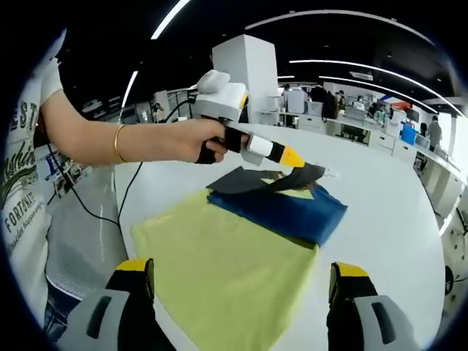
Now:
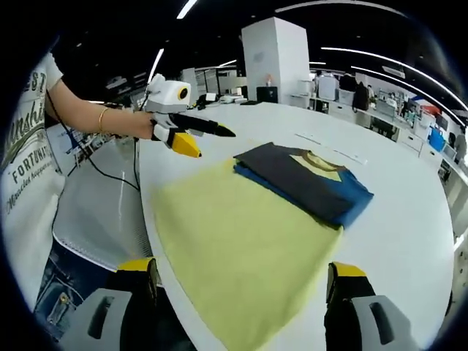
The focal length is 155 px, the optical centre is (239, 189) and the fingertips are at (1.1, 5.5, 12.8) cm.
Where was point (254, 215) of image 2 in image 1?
[231, 244]
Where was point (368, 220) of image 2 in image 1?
[343, 233]
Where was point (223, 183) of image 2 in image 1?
[198, 216]
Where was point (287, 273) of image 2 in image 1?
[269, 295]
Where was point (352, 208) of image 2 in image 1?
[326, 224]
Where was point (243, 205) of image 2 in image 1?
[219, 236]
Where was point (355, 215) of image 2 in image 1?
[329, 231]
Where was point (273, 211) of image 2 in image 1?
[248, 239]
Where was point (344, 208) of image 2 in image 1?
[318, 226]
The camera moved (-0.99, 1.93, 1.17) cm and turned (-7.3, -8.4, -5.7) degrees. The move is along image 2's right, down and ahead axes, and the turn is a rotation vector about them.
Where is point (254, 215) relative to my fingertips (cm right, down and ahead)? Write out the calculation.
In image 1: (231, 244)
Lens distortion: small
Without the rotation = (231, 244) rotated by (7.3, 8.4, 5.7) degrees = (249, 223)
Parallax in y = 223 - 215 = 8 px, too small to triangulate
Depth: about 26.5 cm
Right of the camera = (x - centre x) * depth / focal length = (254 - 239) * 26.5 / 155 = 2.6 cm
Down from the camera = (y - centre y) * depth / focal length = (215 - 189) * 26.5 / 155 = 4.4 cm
Offset = (right, down, depth) - fingertips = (2.6, 4.4, 26.5) - (1.1, 5.5, 12.8) = (1.5, -1.1, 13.7) cm
Would closing now pinch that exact spot? no
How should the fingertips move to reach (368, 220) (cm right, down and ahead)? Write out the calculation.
In image 1: (343, 233)
Lens distortion: too large to triangulate
Depth: about 21.7 cm
Right of the camera: about 24.5 cm
Down from the camera: about 5.9 cm
Offset = (right, down, depth) - fingertips = (24.5, 5.9, 21.7) - (1.1, 5.5, 12.8) = (23.4, 0.4, 8.9) cm
Would closing now pinch that exact spot? no
